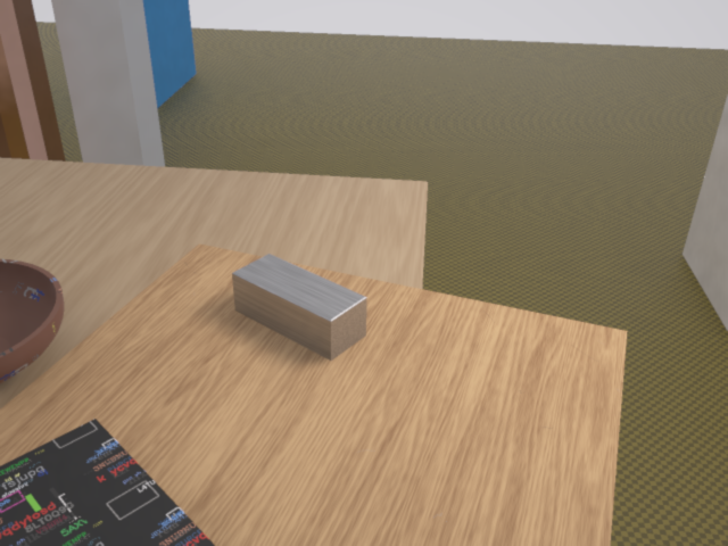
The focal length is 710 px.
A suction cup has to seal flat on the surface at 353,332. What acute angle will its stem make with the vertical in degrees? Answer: 90
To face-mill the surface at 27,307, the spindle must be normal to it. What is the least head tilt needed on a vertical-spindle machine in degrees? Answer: 37
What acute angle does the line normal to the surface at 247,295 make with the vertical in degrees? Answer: 90
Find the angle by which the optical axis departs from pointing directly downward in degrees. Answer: 59
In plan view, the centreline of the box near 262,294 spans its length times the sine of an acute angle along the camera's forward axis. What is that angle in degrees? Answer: 39
